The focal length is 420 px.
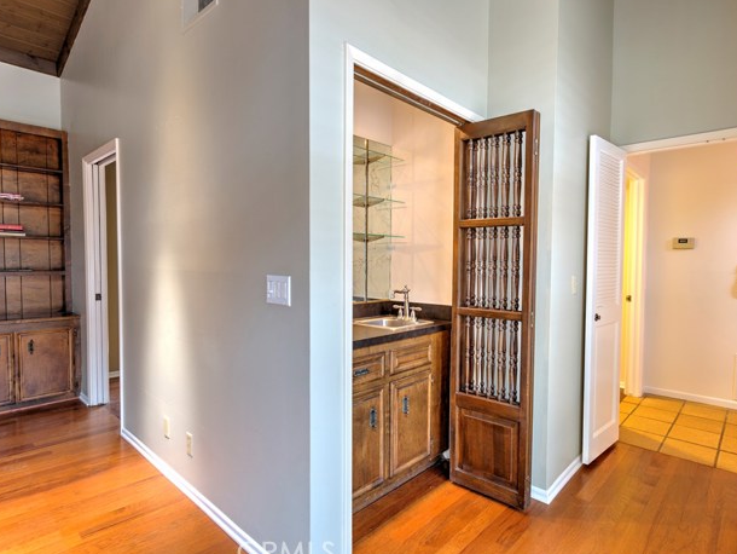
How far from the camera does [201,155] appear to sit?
2150mm

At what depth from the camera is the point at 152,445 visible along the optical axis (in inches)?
107

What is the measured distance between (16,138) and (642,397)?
6.36 m

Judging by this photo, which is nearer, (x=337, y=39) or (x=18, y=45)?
(x=337, y=39)

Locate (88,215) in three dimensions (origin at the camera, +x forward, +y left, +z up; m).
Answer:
(3.70, 2.44, 0.53)

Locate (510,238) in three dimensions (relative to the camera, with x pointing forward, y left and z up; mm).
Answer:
(2358, -791, 212)

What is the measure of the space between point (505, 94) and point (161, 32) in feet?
6.71

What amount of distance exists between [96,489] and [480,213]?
8.98 feet

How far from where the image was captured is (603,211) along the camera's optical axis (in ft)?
9.15

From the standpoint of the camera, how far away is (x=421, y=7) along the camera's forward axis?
2029 millimetres

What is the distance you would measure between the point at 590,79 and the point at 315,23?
1978 mm

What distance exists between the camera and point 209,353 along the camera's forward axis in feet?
7.02

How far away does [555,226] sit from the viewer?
234 centimetres

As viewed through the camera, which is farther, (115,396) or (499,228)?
(115,396)

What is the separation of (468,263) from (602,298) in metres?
1.05

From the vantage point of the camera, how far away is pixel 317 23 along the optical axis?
1.55m

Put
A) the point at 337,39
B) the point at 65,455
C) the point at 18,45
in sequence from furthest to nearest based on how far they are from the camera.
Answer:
1. the point at 18,45
2. the point at 65,455
3. the point at 337,39

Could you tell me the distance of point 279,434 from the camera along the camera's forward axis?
173 centimetres

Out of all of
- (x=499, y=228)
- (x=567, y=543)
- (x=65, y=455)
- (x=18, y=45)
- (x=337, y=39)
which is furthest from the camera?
(x=18, y=45)

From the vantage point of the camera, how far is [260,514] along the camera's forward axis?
1862 millimetres

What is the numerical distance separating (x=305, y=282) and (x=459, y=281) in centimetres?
122

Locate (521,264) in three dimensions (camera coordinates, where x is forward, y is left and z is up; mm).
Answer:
(2279, -824, 68)

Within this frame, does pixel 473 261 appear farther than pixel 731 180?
No
